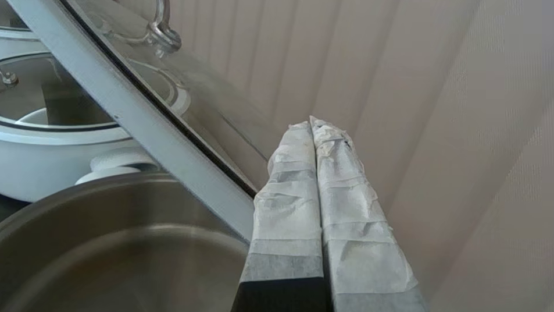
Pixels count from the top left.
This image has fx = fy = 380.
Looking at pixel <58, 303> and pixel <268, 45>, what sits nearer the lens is pixel <58, 303>.
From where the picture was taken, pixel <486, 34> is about 11.4 inches away.
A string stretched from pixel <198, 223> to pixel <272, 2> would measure 12.4 inches.
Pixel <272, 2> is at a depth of 20.1 inches.
